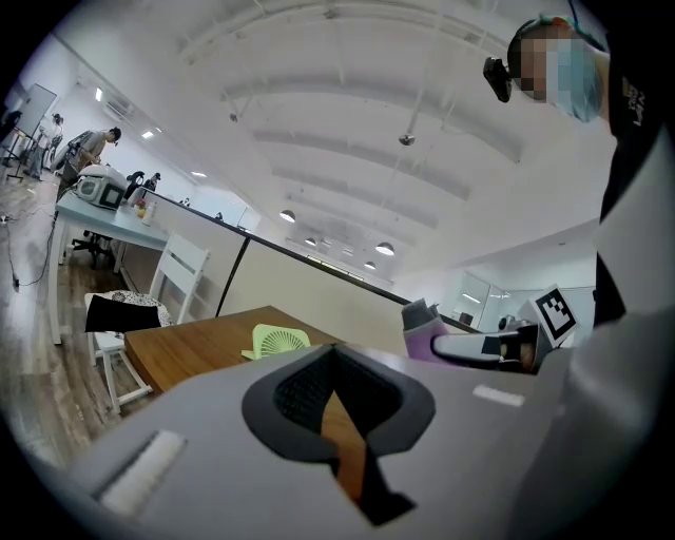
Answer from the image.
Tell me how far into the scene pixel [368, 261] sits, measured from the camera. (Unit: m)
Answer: 6.21 meters
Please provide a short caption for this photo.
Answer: A wide-angle view shows a bright indoor workspace with tables, white chairs and several people.
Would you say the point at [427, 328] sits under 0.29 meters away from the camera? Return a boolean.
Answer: true
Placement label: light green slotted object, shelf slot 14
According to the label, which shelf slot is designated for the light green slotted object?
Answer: The label designates shelf slot 14 for the object.
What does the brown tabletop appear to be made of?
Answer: Wood or wood-effect laminate
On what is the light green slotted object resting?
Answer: The light green slotted object is resting on the brown table.
